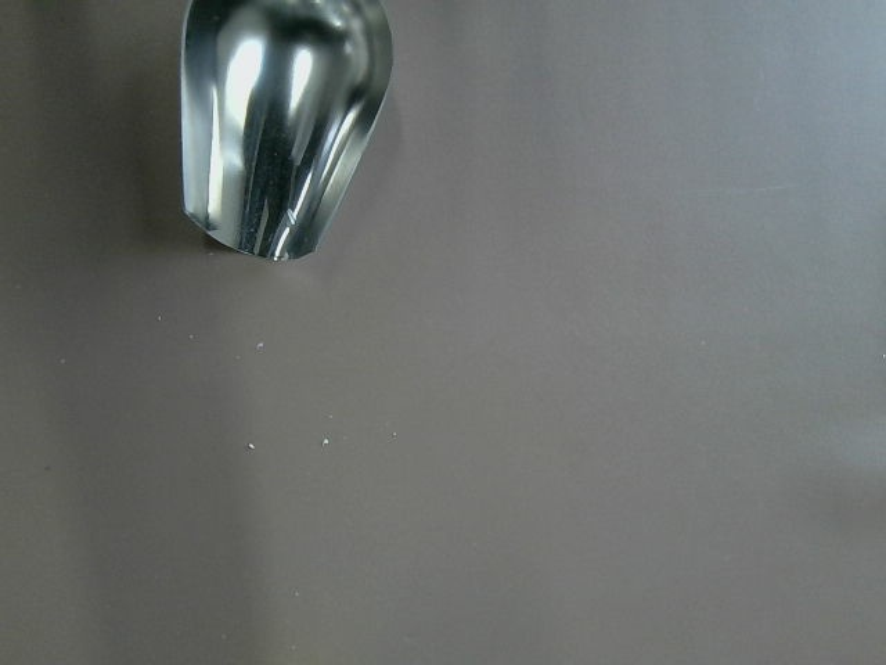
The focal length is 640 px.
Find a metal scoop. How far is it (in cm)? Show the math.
Pixel: (284, 125)
Opposite edges: (180, 130), (371, 130)
Size in pixels = 371 - 180 = 191 px
Actual size: about 9.0 cm
Depth = focal length * actual size / size in pixels = 640 * 9.0 / 191 = 30.2 cm
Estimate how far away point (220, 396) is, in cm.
34.4
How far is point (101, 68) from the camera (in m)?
0.33
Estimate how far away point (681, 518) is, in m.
0.38
